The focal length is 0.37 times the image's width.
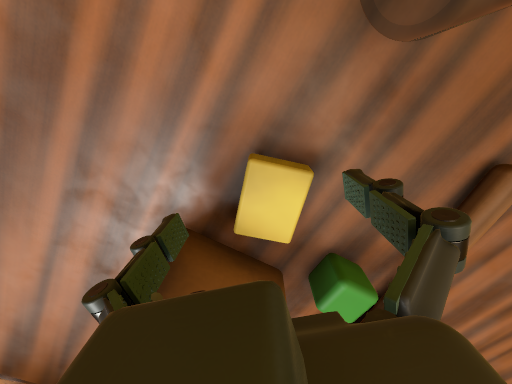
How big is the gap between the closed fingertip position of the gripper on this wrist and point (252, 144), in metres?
0.060

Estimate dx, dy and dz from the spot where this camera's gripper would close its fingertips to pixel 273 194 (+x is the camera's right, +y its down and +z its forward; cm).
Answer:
(1.2, -0.9, 1.3)

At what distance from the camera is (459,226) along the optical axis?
79 mm

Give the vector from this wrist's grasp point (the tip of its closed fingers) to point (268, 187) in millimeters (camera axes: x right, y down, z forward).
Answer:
(8, -15, 10)

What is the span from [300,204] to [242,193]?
0.179 feet

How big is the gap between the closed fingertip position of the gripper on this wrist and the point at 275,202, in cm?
2.2

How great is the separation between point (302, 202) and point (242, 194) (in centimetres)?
5.6

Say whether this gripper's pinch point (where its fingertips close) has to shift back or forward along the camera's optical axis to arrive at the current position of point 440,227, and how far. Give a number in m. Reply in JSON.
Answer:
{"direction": "back", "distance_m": 0.090}

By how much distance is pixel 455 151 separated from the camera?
19.2 centimetres

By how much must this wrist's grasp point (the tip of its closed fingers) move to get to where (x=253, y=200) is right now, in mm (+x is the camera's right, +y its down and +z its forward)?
(-6, -4, 15)

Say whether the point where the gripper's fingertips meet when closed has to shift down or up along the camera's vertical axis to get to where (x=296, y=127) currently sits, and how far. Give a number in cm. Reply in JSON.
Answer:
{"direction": "up", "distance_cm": 7.0}

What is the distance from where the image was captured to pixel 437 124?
0.182 meters

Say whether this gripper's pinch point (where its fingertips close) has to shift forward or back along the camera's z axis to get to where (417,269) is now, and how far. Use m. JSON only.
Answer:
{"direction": "back", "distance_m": 0.103}

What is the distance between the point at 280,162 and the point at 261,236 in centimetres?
7.6

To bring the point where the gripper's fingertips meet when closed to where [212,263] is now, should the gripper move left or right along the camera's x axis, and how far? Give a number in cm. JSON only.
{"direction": "left", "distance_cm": 4.7}

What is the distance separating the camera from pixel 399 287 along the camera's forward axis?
0.065m

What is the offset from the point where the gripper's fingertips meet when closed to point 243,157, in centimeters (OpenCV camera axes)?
(-1.6, -4.5, 2.5)

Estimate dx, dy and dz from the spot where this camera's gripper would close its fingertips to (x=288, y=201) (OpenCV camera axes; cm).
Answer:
(2.6, -0.3, 1.5)

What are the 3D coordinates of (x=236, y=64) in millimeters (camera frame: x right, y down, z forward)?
(-16, -104, 166)

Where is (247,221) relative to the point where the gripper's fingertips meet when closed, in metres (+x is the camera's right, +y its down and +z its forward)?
(-0.012, 0.017, 0.025)
